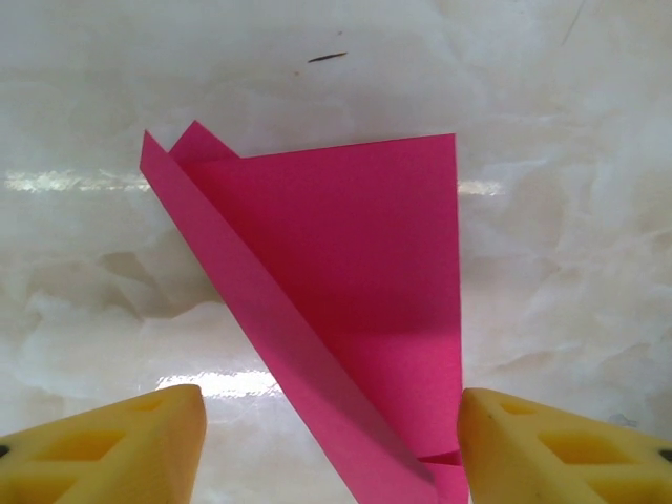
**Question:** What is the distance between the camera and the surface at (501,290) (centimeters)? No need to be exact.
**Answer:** 13 cm

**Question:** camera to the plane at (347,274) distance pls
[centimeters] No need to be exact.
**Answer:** 12 cm

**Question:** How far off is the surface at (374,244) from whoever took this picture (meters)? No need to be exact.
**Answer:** 0.12 m

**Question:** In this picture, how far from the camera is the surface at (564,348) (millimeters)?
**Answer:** 140 mm

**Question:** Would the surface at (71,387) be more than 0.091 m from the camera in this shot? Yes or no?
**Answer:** Yes

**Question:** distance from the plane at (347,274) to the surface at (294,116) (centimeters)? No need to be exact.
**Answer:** 5 cm

